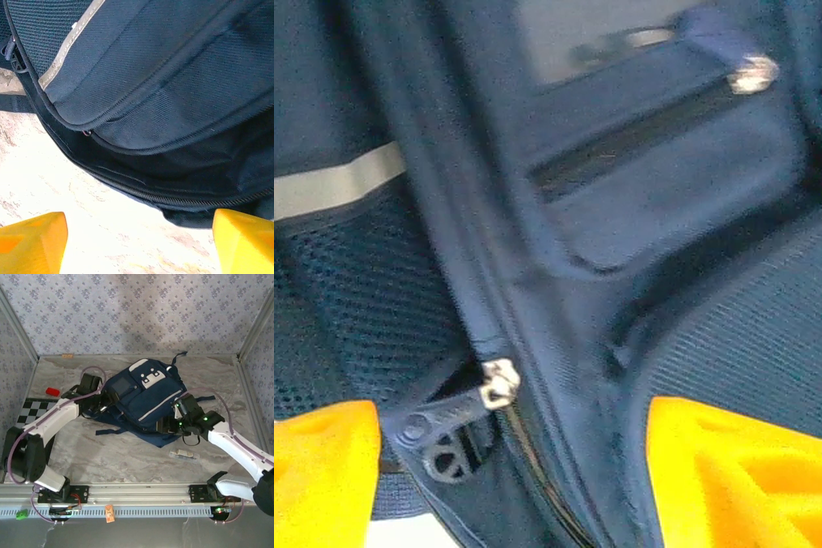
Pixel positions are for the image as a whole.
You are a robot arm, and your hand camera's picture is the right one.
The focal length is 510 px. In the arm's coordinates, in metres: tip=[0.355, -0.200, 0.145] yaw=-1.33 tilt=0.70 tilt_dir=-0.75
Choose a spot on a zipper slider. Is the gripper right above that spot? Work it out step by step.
Zipper slider: at (500, 382)
Going straight down, the gripper lands at: (374, 340)
Offset right in the image ≈ 0.040 m
Offset up in the image ≈ -0.019 m
Image right, in the arm's axes = (cos(yaw), sin(yaw)) = (cos(-1.33), sin(-1.33)) = (0.238, -0.971)
Image up, in the arm's axes = (-sin(yaw), cos(yaw)) = (0.971, 0.238)
Move = offset right × image right + offset up × image up = 0.040 × (0.238, -0.971) + (-0.019) × (0.971, 0.238) = (-0.009, -0.043) m
Target = tip + move = (0.355, -0.200) + (-0.009, -0.043) = (0.346, -0.243) m
Length of the move = √((-0.009)² + (-0.043)²) = 0.044 m
Lined up (within 0.02 m)? 0.044 ≥ 0.02, so no
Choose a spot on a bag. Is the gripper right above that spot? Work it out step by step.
Bag: at (641, 183)
Going straight down, the gripper lands at: (374, 340)
Offset right in the image ≈ 0.084 m
Offset up in the image ≈ 0.046 m
Image right, in the arm's axes = (cos(yaw), sin(yaw)) = (cos(-1.33), sin(-1.33)) = (0.238, -0.971)
Image up, in the arm's axes = (-sin(yaw), cos(yaw)) = (0.971, 0.238)
Move = offset right × image right + offset up × image up = 0.084 × (0.238, -0.971) + 0.046 × (0.971, 0.238) = (0.065, -0.071) m
Target = tip + move = (0.355, -0.200) + (0.065, -0.071) = (0.420, -0.271) m
Length of the move = √(0.065² + (-0.071)²) = 0.096 m
Lined up (within 0.02 m)? 0.096 ≥ 0.02, so no
